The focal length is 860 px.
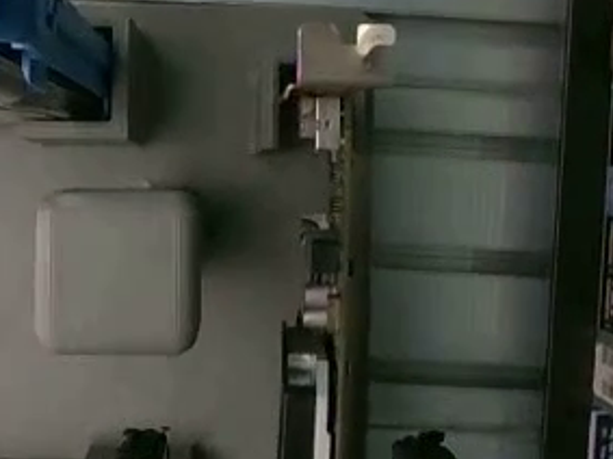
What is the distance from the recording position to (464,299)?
0.30 meters

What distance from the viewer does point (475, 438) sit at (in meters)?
0.31

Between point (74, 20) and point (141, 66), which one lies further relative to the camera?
point (141, 66)

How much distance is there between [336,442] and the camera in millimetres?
227

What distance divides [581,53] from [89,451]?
208 millimetres

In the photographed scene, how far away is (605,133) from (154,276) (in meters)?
0.19

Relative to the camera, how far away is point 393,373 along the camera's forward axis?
0.30 m

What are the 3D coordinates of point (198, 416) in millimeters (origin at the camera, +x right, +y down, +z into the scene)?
(-37, 64, 291)

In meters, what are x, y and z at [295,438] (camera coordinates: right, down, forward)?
(-0.003, 0.053, 0.221)

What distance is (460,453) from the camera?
0.31 meters

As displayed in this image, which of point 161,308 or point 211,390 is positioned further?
point 211,390

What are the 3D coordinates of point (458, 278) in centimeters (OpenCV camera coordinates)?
(5.2, 1.7, 30.2)

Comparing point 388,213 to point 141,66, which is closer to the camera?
point 141,66

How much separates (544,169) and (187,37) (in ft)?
0.43

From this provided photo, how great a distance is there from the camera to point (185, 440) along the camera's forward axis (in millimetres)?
291

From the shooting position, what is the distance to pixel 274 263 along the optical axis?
0.956 ft

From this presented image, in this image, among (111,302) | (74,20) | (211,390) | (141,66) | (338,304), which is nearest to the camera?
(111,302)

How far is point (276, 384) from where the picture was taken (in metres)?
0.29

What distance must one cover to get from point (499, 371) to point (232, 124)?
0.13 meters

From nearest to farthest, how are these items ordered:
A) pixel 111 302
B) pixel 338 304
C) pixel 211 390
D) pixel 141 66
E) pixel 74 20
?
pixel 111 302, pixel 74 20, pixel 338 304, pixel 141 66, pixel 211 390

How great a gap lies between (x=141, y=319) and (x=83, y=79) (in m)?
0.09

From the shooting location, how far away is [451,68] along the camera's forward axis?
11.74 inches
